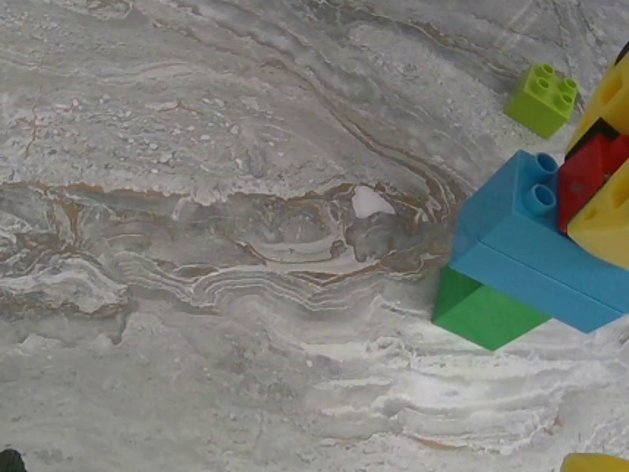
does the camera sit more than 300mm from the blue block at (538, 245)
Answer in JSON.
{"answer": false}
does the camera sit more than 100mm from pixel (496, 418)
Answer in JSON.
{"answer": true}
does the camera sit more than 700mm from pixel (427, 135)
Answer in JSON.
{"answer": false}
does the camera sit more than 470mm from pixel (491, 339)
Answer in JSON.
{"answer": false}
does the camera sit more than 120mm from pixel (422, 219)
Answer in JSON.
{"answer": true}
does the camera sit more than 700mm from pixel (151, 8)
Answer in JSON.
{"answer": false}
